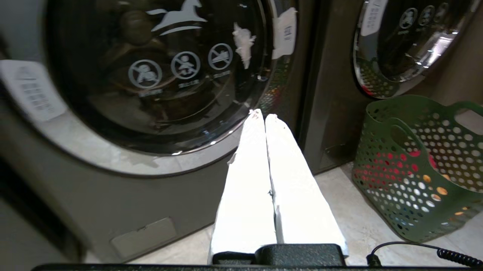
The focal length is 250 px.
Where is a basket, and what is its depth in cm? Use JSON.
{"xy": [418, 169], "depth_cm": 64.4}
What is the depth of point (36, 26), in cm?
33.3
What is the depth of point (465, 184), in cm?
76.7
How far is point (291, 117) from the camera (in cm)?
72.6
